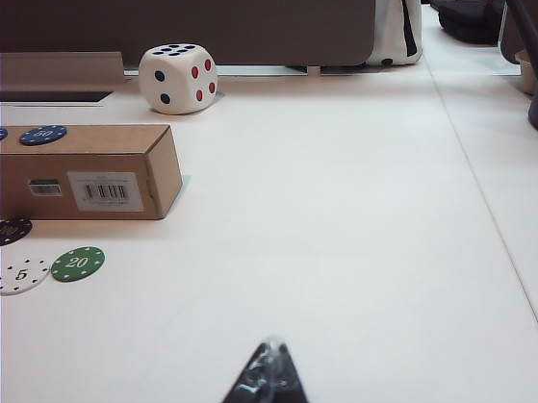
Which object has the greater depth, the white chip at column 22, row 274 or the large white die?
Options: the large white die | the white chip
=> the large white die
What is the distance between the camera and the green chip at column 80, row 263?
Options: 347 millimetres | 1305 millimetres | 672 millimetres | 2532 millimetres
=> 347 millimetres
How far away from the viewer does the box sit?
Options: 793 millimetres | 376 millimetres
=> 376 millimetres
Can you tell whether the large white die is broader than 57 millimetres?
Options: Yes | No
=> Yes
